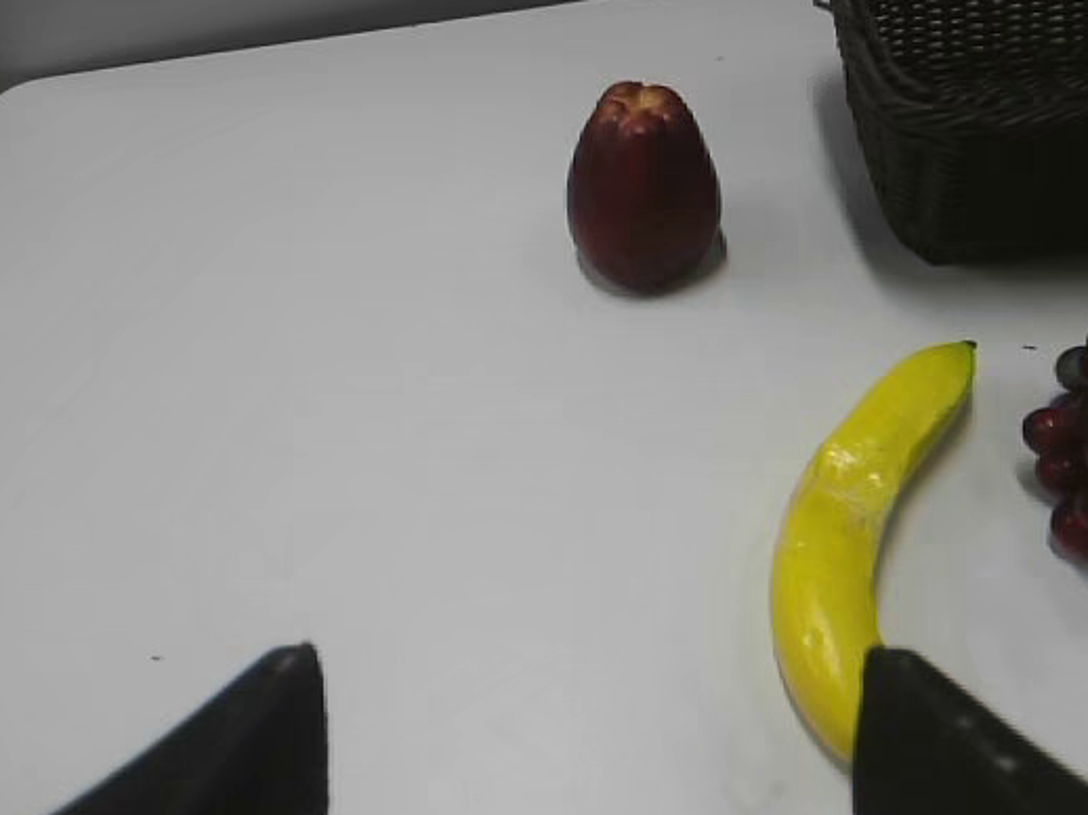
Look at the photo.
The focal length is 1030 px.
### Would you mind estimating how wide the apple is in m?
0.066 metres.

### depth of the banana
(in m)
0.352 metres.

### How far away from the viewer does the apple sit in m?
0.433 metres.

